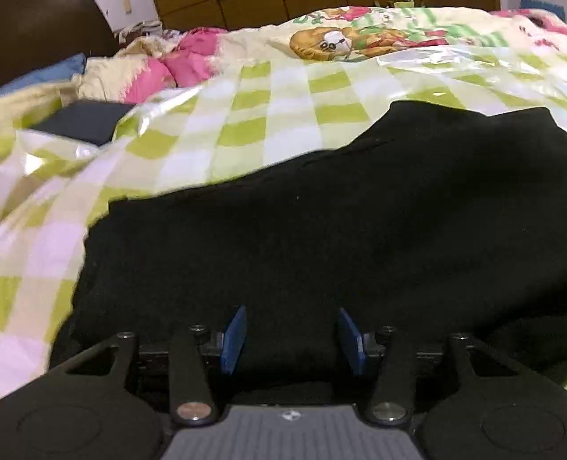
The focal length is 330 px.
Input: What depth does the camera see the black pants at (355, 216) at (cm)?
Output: 16.8
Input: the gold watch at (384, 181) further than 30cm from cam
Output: Can't see any gold watch.
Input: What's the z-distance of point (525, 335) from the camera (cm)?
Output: 11.3
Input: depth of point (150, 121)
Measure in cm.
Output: 41.9
